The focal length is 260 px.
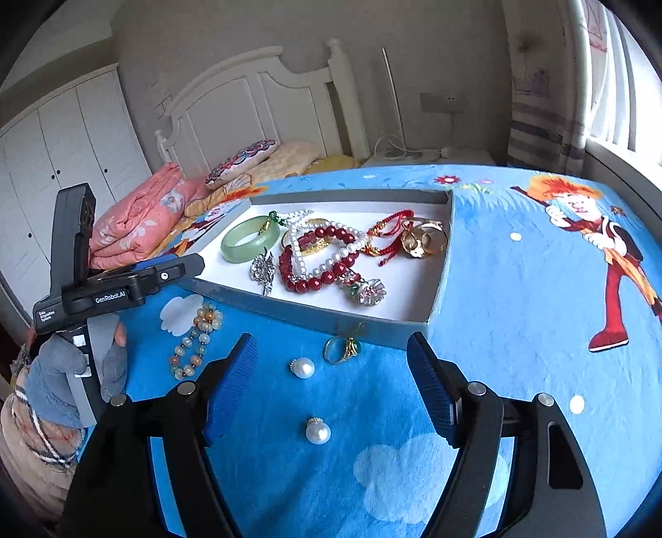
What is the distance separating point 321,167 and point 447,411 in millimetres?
1044

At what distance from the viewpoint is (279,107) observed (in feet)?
3.336

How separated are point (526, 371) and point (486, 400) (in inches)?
3.52

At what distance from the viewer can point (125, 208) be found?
0.816m

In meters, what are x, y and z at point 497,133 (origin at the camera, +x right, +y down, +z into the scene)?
(0.672, -0.573, 0.764)

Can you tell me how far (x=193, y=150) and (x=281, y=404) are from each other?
1782 millimetres

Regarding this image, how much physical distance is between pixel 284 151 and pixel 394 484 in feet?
3.787

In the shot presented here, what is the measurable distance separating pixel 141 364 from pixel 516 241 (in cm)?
39.7

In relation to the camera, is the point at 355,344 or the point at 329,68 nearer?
the point at 355,344

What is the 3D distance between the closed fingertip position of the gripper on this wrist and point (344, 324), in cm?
3.1

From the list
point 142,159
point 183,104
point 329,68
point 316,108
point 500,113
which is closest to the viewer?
point 500,113

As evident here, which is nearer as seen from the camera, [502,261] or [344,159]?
[502,261]

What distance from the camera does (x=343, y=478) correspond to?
0.102 metres

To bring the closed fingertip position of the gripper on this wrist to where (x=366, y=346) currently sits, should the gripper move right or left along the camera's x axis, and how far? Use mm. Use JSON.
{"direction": "right", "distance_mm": 21}

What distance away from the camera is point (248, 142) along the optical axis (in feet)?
3.976

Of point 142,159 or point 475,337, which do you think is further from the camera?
point 142,159

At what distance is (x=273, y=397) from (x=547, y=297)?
21.4 centimetres

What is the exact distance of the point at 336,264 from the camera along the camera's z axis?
0.681ft

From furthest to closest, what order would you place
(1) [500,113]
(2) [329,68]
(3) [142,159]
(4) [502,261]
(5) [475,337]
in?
1. (3) [142,159]
2. (2) [329,68]
3. (1) [500,113]
4. (4) [502,261]
5. (5) [475,337]

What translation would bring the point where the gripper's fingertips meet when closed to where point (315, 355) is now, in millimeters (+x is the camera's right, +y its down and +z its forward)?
(-13, 20, 41)

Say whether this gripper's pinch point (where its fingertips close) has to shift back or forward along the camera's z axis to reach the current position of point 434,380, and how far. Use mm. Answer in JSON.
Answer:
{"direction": "back", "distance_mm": 48}

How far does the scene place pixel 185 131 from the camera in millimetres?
1282

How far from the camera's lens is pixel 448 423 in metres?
0.064

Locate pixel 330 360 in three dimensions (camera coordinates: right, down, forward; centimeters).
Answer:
(-0.1, 5.8, 16.4)

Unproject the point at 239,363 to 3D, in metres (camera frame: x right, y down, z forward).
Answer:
(-0.037, 0.035, 0.092)

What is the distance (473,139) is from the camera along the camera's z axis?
83.1 centimetres

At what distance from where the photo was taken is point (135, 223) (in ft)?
2.738
